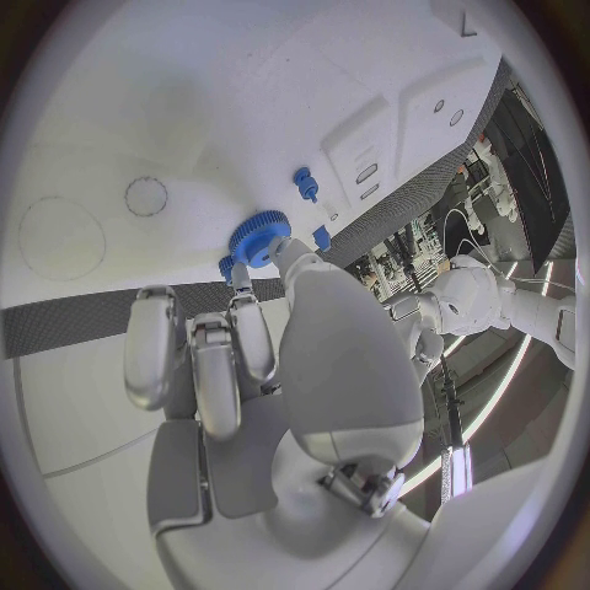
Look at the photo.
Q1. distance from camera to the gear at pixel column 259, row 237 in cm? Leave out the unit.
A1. 14.2

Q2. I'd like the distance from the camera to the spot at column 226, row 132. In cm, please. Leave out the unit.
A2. 6.2

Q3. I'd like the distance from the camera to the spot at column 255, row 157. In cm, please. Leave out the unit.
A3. 8.5

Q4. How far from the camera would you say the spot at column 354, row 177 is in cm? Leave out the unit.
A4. 13.4

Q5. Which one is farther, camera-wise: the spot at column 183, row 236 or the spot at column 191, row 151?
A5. spot at column 183, row 236

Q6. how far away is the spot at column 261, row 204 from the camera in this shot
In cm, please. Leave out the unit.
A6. 12.5

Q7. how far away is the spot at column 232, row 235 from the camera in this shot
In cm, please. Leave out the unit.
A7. 13.8

